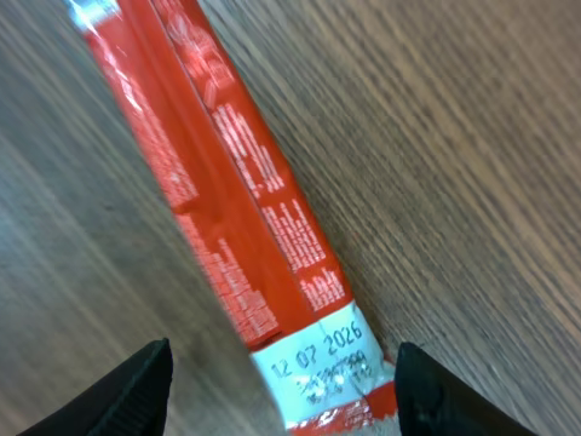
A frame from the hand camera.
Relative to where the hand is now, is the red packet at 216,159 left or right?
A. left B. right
A
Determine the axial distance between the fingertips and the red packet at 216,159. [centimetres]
1.7 cm.
